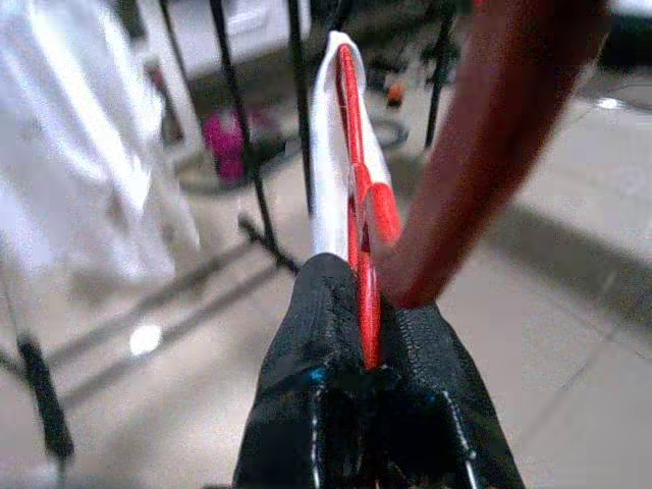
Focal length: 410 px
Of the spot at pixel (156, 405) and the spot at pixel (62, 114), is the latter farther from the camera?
Nope.
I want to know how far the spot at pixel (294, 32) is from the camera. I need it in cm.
95.8
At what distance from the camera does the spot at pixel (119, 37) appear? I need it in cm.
63.0
